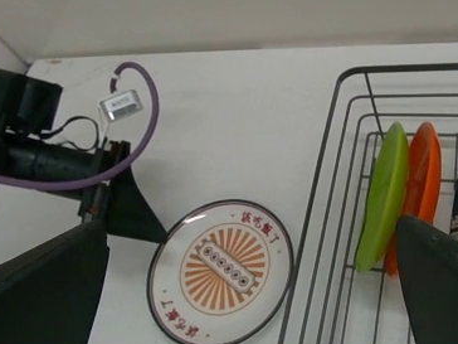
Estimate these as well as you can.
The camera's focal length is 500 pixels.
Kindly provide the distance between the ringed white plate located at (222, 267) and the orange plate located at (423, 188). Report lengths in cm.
26.5
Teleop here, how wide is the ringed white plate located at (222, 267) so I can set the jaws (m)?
0.175
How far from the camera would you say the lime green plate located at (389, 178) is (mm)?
421
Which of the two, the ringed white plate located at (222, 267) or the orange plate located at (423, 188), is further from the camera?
ringed white plate
